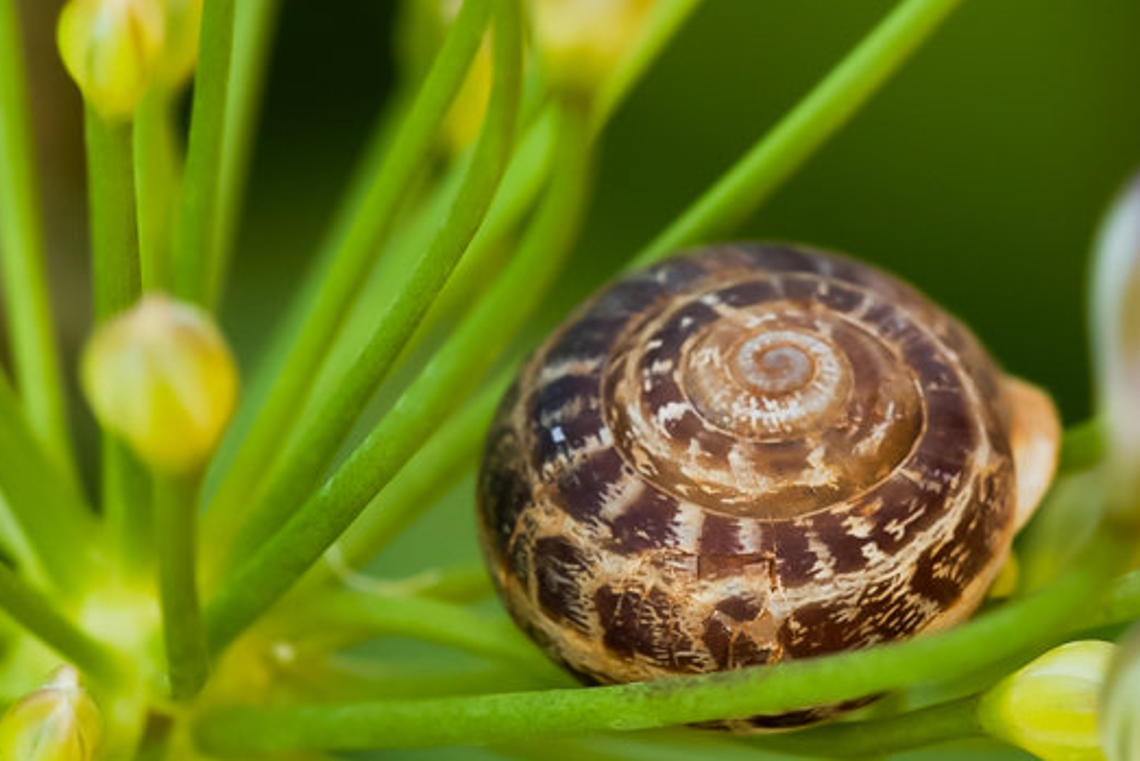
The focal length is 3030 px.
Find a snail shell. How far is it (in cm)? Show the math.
Position in the image: (753, 467)
Edges: (478, 511), (1053, 419)
Span in pixels = sqrt((1053 - 478)^2 + (511 - 419)^2) = 582 px
Real span: about 2.8 cm
Distance from the camera = focal length * real span / span in pixels = 3030 * 2.8 / 582 = 14.6 cm
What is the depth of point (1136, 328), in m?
0.114
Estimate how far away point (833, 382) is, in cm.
14.4
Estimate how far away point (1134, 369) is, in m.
0.114
